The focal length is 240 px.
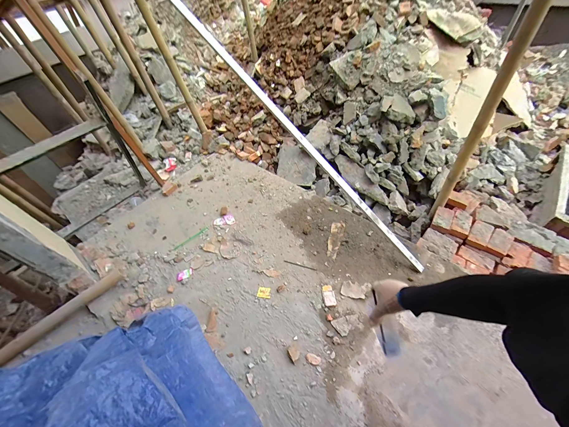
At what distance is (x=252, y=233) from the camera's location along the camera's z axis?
171.8 centimetres

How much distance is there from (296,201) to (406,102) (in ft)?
3.609

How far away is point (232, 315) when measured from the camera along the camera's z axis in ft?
4.434

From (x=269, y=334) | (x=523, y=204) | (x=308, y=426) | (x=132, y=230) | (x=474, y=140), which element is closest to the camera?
(x=308, y=426)

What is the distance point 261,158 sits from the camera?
2.259 meters

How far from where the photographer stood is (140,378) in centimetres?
67.5

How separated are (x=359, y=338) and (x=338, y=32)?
227.4 centimetres

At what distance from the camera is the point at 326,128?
195.6 centimetres

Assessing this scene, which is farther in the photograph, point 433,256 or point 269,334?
point 433,256

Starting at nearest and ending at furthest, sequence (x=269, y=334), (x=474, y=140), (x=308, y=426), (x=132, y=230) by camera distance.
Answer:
1. (x=308, y=426)
2. (x=269, y=334)
3. (x=474, y=140)
4. (x=132, y=230)

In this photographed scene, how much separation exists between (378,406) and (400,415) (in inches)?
3.59

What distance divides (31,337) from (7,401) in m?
0.733

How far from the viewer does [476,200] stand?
1904 mm

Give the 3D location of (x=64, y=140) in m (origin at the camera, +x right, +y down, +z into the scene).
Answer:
(-1.264, -0.421, 1.406)

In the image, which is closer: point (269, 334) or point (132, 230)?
point (269, 334)

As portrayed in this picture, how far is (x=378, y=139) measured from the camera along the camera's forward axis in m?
1.861

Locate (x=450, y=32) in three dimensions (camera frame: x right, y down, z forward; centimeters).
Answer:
(141.5, -154.2, 207.7)

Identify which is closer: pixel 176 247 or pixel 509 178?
pixel 176 247

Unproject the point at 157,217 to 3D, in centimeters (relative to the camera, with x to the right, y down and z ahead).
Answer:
(-97.7, 3.0, 187.4)

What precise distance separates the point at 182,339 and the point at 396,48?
97.26 inches

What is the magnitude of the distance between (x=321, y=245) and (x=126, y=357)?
115.7 centimetres

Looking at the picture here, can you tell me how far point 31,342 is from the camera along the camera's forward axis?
1.343 m

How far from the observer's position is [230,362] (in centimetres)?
120.9
